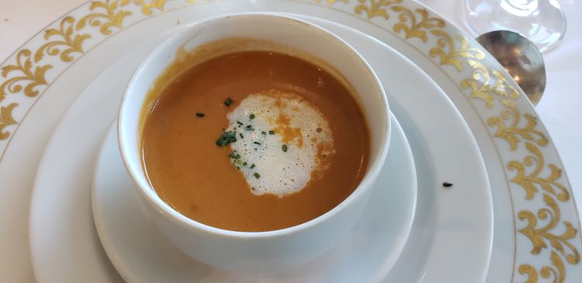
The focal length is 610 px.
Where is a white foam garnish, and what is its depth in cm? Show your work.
Pixel: (270, 146)
Edge pixels: (257, 94), (301, 188)
Apparent span = sqrt((301 - 257)^2 + (188 - 94)^2) = 104 px
True span: about 4.4 cm
Depth = focal length * true span / apparent span = 610 * 4.4 / 104 = 25.8 cm
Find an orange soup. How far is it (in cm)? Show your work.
Pixel: (255, 141)
Edge pixels: (142, 146), (368, 138)
Apparent span = sqrt((368 - 142)^2 + (146 - 138)^2) = 226 px
True span: about 9.6 cm
Depth = focal length * true span / apparent span = 610 * 9.6 / 226 = 25.9 cm
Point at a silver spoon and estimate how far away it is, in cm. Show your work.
Pixel: (517, 60)
Edge pixels: (492, 31), (543, 91)
Apparent span = sqrt((543 - 492)^2 + (91 - 31)^2) = 79 px
True span: about 4.3 cm
Depth = focal length * true span / apparent span = 610 * 4.3 / 79 = 33.2 cm
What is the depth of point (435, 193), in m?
0.241
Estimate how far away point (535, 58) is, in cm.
33.2
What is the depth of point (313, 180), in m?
0.248
